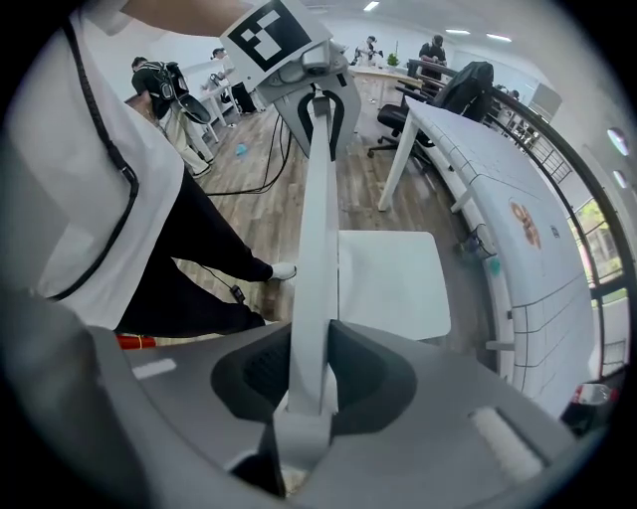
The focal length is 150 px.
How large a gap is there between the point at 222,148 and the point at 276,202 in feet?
5.483

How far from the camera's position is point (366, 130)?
1.687 m

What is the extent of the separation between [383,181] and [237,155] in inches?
70.90

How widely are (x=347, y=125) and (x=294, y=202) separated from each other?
1.104m

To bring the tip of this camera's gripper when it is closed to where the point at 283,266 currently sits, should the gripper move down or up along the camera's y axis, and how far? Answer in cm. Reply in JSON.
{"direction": "down", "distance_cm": 5.6}

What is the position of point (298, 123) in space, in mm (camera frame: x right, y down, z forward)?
(-26, -161, 159)

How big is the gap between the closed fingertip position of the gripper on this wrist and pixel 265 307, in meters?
0.905

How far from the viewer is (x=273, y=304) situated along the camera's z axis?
894 mm

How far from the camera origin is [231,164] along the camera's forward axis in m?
1.564

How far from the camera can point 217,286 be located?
0.970 metres

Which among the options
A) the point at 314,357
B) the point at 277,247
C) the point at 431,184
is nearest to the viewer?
the point at 314,357

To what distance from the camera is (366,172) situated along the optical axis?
4.307ft

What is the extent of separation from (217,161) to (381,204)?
2110 mm

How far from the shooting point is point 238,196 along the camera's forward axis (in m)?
1.305

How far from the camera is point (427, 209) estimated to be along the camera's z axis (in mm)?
1105

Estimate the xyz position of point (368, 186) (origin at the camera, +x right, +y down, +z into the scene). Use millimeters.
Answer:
(444, -555, 1235)

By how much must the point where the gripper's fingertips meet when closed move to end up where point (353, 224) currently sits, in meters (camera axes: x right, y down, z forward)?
(0.269, -0.239, 0.981)

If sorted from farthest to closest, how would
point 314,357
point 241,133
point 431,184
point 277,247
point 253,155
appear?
point 241,133, point 253,155, point 431,184, point 277,247, point 314,357

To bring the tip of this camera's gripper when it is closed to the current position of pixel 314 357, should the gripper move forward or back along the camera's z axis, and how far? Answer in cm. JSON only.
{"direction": "back", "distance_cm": 3.0}

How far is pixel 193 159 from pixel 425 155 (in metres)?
2.793

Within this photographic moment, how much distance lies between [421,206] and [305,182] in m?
1.048

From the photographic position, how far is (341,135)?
0.553 feet

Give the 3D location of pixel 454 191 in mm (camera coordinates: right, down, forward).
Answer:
(1297, -553, 1094)

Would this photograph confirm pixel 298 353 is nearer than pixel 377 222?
Yes

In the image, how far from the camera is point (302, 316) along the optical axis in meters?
0.087

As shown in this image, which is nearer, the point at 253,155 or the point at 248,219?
the point at 248,219
